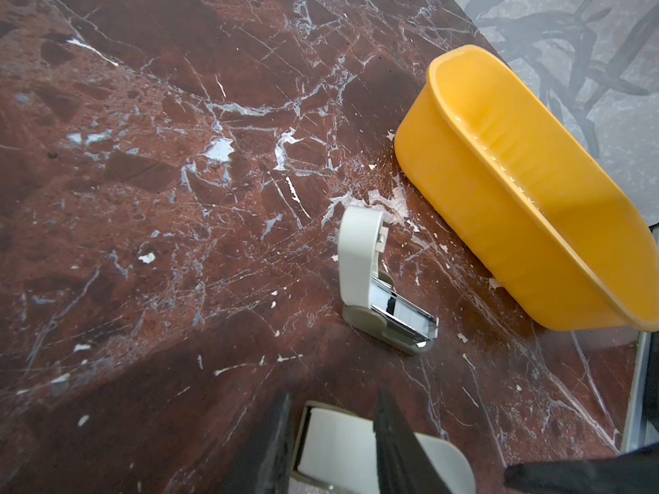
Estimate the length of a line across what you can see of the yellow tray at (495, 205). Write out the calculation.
Physical span ≈ 21.0 cm
Opposite edges: (424, 85), (645, 331)
Apparent span = √((645 - 424)² + (331 - 85)²) = 331 px
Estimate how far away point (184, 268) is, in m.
0.143
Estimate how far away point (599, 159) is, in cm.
51.6
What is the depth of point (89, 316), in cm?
11.9
